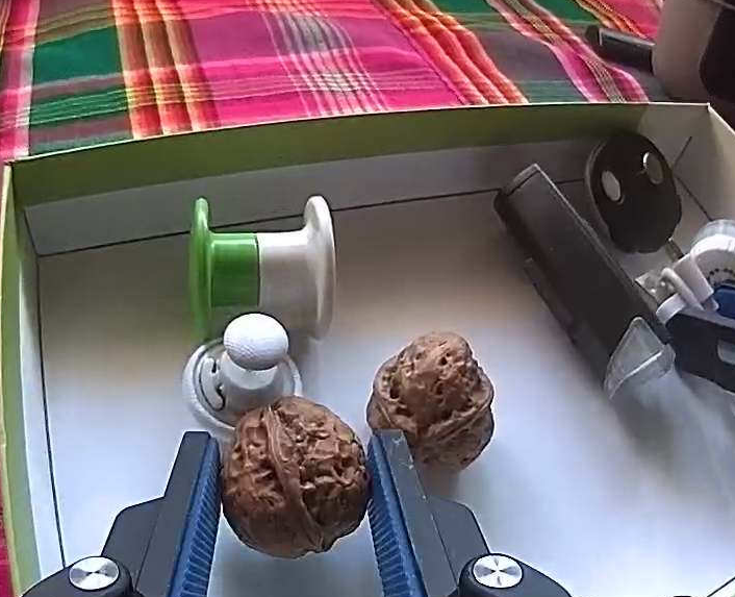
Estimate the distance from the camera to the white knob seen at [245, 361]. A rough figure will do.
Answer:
Around 12 cm.
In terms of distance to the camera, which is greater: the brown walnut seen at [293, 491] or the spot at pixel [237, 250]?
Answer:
The more distant is the spot at pixel [237, 250].
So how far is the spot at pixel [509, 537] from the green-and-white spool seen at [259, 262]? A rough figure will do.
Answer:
Straight line: 8 cm.
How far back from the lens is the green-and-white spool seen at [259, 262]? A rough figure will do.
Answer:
Somewhere near 14 cm.
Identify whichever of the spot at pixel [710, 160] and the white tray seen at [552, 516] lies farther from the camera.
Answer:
The spot at pixel [710, 160], I'd say.
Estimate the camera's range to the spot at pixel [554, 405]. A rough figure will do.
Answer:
It's roughly 16 cm from the lens.
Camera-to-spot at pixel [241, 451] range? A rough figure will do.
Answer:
12 cm or so.
